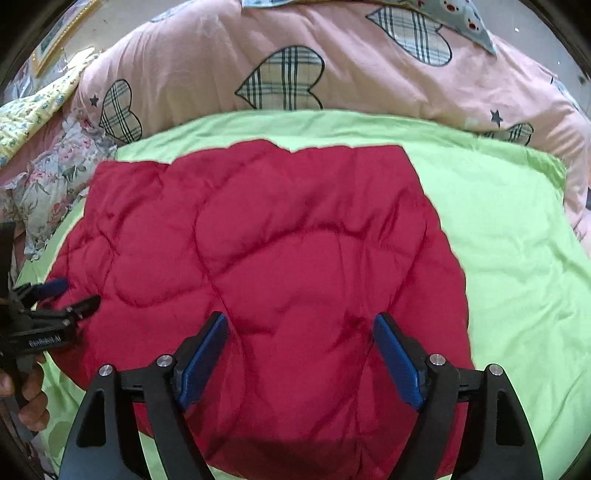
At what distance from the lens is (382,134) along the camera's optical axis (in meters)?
0.357

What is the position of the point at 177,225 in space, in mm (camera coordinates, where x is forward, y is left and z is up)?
(161, 95, 21)

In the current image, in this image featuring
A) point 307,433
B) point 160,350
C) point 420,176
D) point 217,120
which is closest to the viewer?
point 307,433

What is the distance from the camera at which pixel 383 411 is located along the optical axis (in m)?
0.087

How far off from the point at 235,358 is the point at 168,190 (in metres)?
0.176

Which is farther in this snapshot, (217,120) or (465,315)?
(217,120)

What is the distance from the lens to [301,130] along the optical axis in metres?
0.378

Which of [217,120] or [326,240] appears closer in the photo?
[326,240]

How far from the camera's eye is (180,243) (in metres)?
0.150

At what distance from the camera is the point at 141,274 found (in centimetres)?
13.5

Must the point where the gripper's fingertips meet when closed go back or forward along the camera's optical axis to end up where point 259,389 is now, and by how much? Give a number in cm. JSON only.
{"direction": "back", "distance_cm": 2.9}

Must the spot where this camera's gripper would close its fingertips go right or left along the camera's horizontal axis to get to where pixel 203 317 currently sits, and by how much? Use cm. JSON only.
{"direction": "left", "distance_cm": 5.6}

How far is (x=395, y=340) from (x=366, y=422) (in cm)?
4.8

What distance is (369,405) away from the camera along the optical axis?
0.300 ft

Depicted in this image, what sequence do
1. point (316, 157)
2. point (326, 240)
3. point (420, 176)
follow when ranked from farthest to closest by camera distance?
point (420, 176) → point (316, 157) → point (326, 240)

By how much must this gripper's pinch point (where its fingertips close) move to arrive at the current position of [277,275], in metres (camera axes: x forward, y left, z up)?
(0.003, 0.013, 0.023)

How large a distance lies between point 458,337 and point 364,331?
0.056m

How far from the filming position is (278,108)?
15.54 inches

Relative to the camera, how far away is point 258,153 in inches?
7.93

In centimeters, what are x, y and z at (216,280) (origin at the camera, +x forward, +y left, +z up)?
(13.4, 5.1, -1.7)

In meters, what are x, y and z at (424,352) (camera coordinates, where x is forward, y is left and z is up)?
(0.073, -0.049, -0.039)

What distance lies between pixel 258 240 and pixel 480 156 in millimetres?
461

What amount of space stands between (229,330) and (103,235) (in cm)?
18.5

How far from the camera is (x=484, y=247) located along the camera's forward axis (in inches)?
8.15

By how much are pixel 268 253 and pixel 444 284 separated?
11.2cm

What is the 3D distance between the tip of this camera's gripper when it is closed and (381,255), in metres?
0.063

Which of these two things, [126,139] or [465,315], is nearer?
[465,315]
